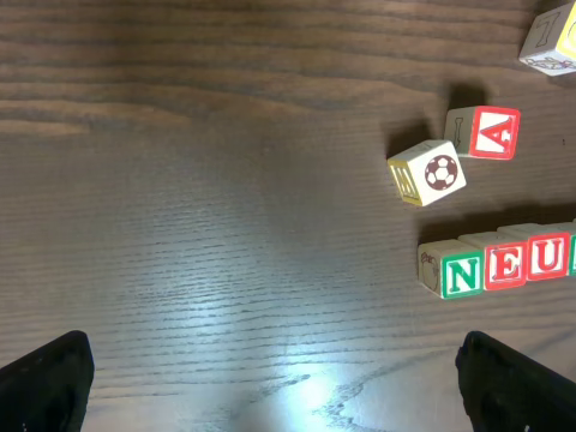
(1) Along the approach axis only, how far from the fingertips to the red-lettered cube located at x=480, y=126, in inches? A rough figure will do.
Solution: 6 in
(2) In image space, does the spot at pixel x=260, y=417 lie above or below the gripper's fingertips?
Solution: Below
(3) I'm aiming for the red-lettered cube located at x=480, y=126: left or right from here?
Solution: Right
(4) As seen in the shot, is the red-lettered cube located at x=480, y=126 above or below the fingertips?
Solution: Above
